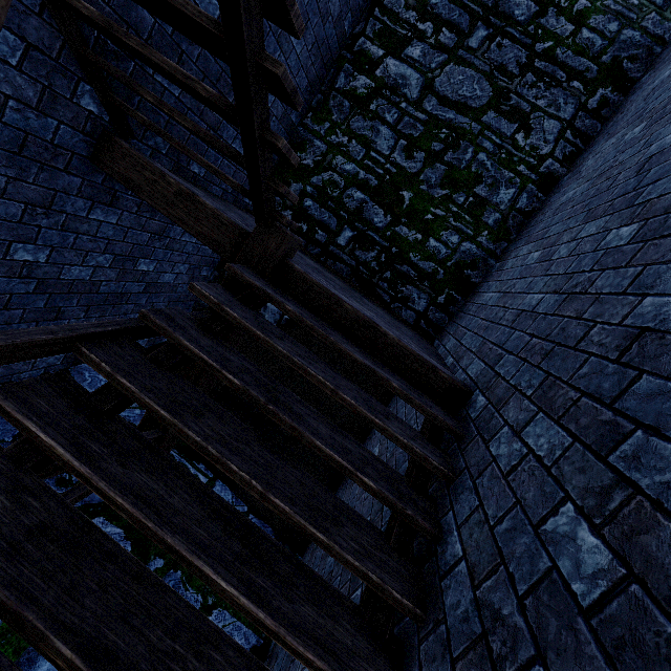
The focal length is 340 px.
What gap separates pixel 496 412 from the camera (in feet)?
7.27

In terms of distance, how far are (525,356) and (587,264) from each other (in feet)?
2.71

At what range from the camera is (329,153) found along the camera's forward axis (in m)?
5.67

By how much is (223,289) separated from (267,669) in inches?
84.3

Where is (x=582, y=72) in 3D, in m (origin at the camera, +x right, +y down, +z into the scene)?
(3.60, -3.83, 4.89)

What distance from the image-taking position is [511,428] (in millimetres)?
1942

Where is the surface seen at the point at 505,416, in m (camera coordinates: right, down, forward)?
(1.05, 0.50, 2.08)

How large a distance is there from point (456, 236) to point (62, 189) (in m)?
5.09

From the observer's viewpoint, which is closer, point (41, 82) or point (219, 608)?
point (41, 82)

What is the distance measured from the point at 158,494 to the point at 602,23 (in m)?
7.63

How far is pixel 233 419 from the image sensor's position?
194 cm

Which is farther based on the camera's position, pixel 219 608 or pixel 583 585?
pixel 219 608

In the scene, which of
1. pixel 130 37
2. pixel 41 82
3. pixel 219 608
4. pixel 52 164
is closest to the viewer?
pixel 130 37

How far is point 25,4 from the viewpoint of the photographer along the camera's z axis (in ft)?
7.07

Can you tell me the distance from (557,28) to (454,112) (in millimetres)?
1710

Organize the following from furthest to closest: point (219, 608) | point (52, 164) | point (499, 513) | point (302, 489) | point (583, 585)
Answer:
point (219, 608) → point (52, 164) → point (302, 489) → point (499, 513) → point (583, 585)

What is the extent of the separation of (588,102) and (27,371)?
330 inches

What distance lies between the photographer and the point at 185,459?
14.5 feet

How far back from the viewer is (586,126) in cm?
496

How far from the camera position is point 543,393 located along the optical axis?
6.16ft

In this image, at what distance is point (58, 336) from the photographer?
5.27ft

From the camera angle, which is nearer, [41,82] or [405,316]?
[41,82]

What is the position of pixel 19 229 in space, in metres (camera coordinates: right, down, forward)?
(-2.78, -0.94, 2.96)
